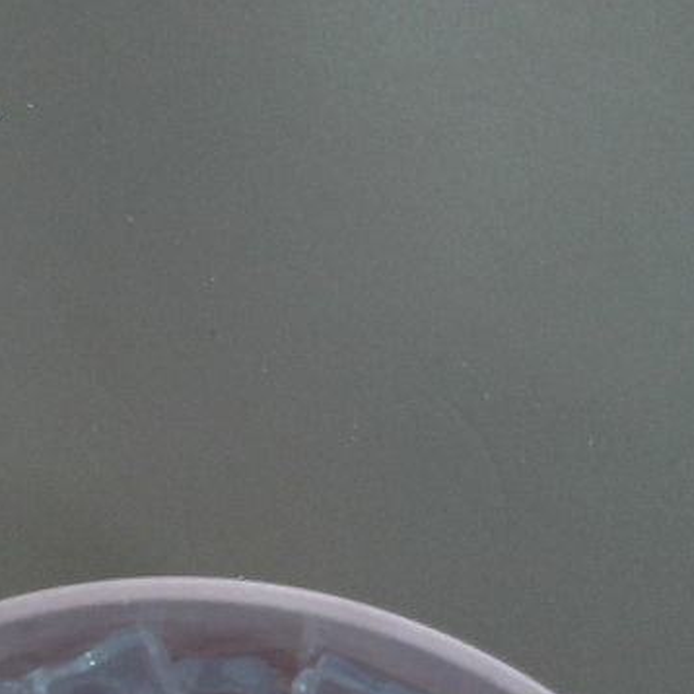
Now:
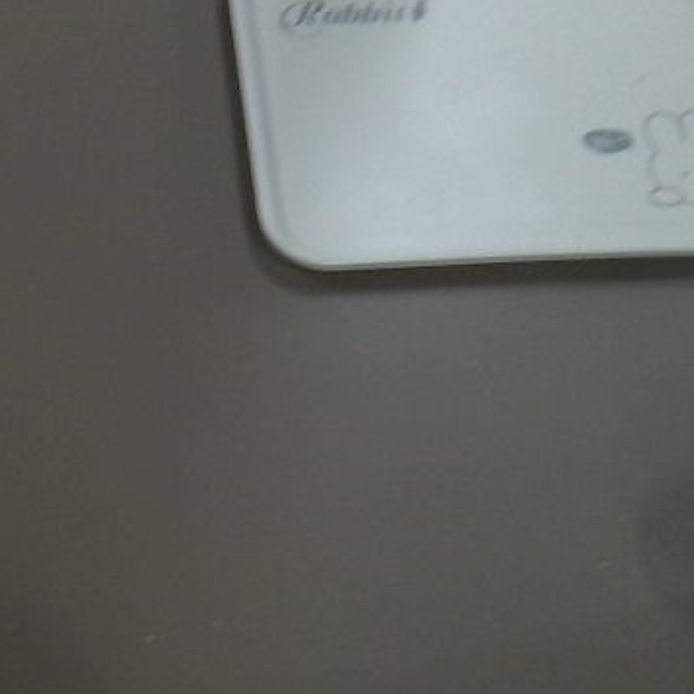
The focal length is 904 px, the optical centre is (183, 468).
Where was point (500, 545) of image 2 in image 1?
out of view
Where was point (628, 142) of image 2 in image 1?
out of view
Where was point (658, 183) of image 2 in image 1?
out of view
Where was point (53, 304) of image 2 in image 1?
out of view
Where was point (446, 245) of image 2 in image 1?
out of view
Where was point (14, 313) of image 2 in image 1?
out of view
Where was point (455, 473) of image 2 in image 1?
out of view
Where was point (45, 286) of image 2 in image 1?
out of view
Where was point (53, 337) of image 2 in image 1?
out of view
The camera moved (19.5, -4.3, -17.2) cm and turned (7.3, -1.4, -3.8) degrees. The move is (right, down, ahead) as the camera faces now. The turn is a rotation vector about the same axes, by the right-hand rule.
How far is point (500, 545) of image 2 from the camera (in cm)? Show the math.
Same point in image 1: out of view, so can't triangulate
Estimated depth ≈ 43.0 cm
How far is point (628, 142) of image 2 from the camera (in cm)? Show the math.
Same point in image 1: out of view, so can't triangulate
Estimated depth ≈ 50.2 cm
